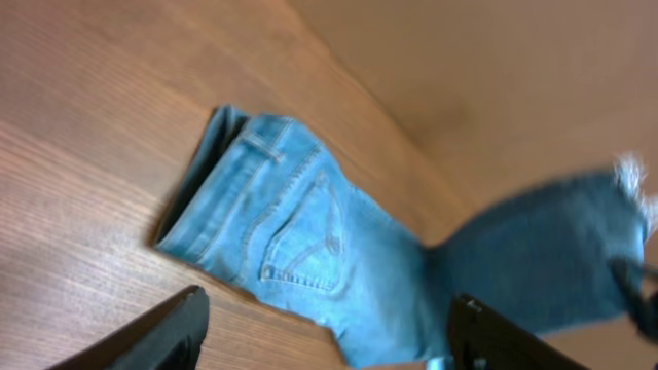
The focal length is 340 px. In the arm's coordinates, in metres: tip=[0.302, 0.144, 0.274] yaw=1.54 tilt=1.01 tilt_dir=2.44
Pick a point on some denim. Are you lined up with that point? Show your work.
Denim: pixel (272, 222)
Going straight down, the gripper lands at: (96, 282)
Offset right in the image ≈ 0.148 m
Offset up in the image ≈ 0.067 m
Image right, in the arm's axes = (cos(yaw), sin(yaw)) = (cos(1.54), sin(1.54)) = (0.031, 1.000)
Image up, in the arm's axes = (-sin(yaw), cos(yaw)) = (-1.000, 0.031)
Move = offset right × image right + offset up × image up = 0.148 × (0.031, 1.000) + 0.067 × (-1.000, 0.031) = (-0.062, 0.150) m
New position = tip + move = (0.302, 0.144) + (-0.062, 0.150) = (0.240, 0.294) m
Distance to move = √((-0.062)² + 0.150²) = 0.162 m
Lined up (within 0.02 m)? 0.162 ≥ 0.02, so no
